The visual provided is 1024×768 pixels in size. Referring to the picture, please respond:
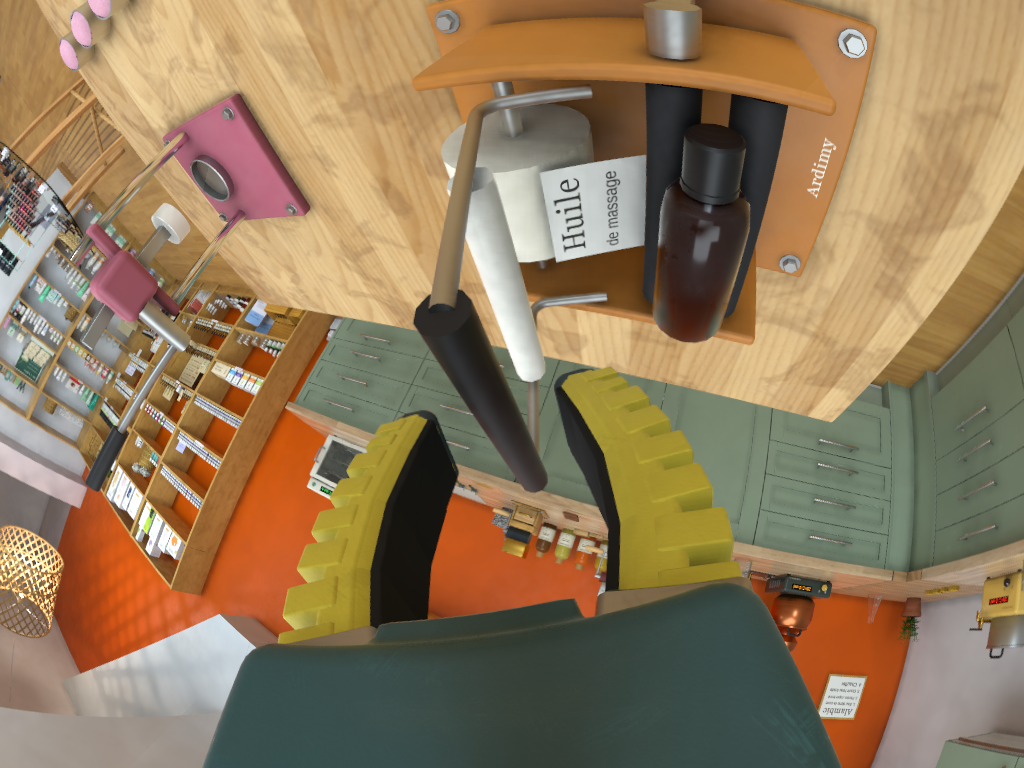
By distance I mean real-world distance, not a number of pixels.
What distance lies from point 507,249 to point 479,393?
63 millimetres

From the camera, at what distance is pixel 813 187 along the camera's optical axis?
19.8 centimetres

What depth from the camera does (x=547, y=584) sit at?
188.3cm

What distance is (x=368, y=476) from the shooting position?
0.107 metres

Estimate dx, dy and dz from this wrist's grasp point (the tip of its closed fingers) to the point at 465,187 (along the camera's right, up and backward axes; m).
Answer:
(-0.010, 0.073, 0.029)

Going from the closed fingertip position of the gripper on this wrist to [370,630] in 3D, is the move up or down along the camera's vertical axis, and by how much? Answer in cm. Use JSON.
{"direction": "down", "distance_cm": 2.4}

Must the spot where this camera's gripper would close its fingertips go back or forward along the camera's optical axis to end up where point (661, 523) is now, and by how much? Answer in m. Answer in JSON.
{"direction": "back", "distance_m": 0.072}

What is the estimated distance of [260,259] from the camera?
1.926 feet

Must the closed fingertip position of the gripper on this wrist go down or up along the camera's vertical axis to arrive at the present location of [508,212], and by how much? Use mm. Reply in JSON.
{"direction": "up", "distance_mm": 102}

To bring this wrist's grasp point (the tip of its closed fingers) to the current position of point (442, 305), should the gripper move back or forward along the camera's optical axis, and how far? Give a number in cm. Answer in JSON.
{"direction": "back", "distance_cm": 5.1}

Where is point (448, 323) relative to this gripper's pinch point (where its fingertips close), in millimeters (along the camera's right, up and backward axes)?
(-11, 30, 51)

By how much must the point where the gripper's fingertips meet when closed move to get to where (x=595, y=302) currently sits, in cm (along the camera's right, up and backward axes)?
(5.5, 6.8, -11.4)

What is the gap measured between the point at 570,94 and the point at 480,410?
0.126 m

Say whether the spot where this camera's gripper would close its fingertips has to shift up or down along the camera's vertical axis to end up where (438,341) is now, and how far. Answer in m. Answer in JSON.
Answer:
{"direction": "up", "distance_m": 0.026}

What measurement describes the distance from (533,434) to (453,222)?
5.12 inches

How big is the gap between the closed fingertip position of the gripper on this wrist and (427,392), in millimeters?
1765

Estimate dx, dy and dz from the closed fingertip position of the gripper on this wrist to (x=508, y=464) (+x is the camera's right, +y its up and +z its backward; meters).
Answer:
(0.001, -0.014, -0.024)

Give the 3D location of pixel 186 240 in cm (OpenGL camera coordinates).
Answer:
(-286.2, 126.2, -276.3)

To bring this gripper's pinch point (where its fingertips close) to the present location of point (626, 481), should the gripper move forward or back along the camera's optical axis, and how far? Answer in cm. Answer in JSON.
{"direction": "back", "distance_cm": 5.8}

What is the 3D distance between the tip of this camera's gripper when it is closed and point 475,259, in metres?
0.065
